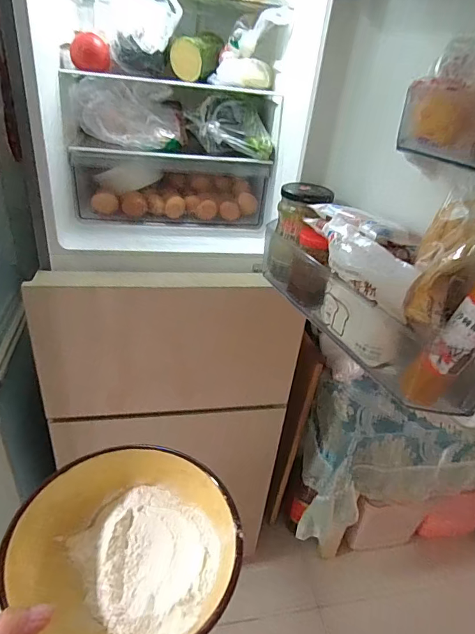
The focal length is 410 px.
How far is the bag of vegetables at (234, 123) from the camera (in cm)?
92.3
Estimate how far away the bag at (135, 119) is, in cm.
90.9
